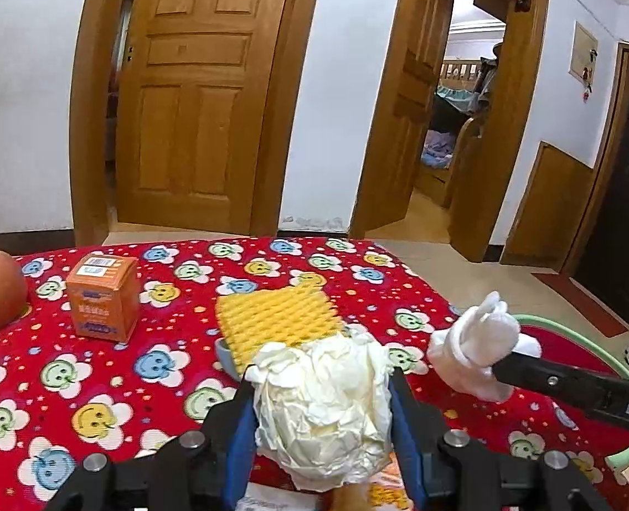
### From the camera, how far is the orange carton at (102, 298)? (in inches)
Approx. 7.8 in

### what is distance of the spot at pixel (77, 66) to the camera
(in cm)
Approx. 98.5 cm

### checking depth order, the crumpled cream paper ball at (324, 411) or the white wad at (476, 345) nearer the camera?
The crumpled cream paper ball

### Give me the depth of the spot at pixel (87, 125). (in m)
Approx. 1.143 m

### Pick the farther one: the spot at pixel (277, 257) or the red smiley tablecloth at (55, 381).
The spot at pixel (277, 257)

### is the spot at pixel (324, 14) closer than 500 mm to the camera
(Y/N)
N

